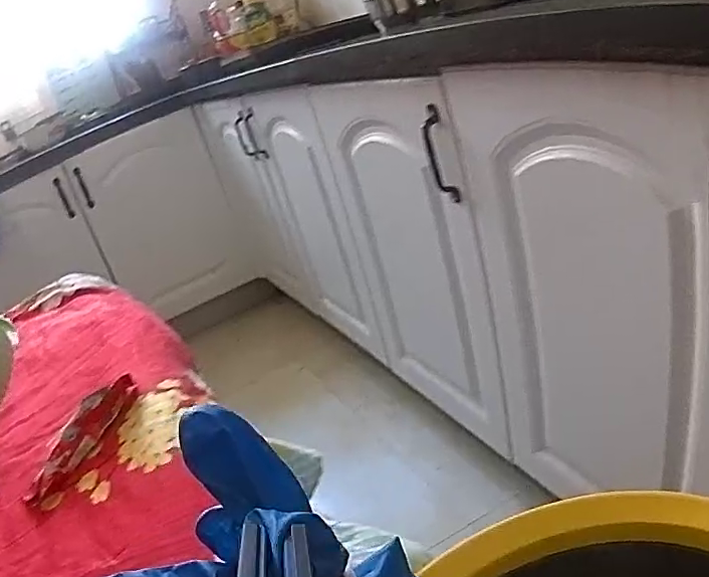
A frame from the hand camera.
**Compute the depth of pixel (421, 222) in camera coordinates. Roughly is fine. Answer in a sentence.**
Pixel (421, 222) is at a depth of 0.9 m.

**Quick one: depth of pixel (55, 269)? Roughly is fine. Answer in a sentence.**
From where the picture was taken, pixel (55, 269) is about 1.6 m away.

**Could you check if the blue glove at (248, 476) is closer to the camera than 0.22 m?**
Yep.

